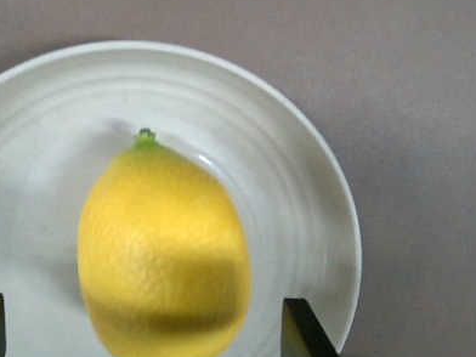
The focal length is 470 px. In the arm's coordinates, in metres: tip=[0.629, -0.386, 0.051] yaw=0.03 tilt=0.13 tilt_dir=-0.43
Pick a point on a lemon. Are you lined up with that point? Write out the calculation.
Lemon: at (163, 251)
Going straight down, the gripper lands at: (144, 320)
Offset right in the picture ≈ 0.008 m
Offset up in the picture ≈ 0.025 m
Picture right, in the arm's axes = (cos(yaw), sin(yaw)) = (cos(0.03), sin(0.03)) = (1.000, 0.030)
Picture up, in the arm's axes = (-sin(yaw), cos(yaw)) = (-0.030, 1.000)
Move = offset right × picture right + offset up × picture up = 0.008 × (1.000, 0.030) + 0.025 × (-0.030, 1.000) = (0.007, 0.025) m
Goal = tip + move = (0.629, -0.386) + (0.007, 0.025) = (0.636, -0.361) m
Distance to move = √(0.007² + 0.025²) = 0.026 m
Lined up (within 0.02 m)? 0.026 ≥ 0.02, so no
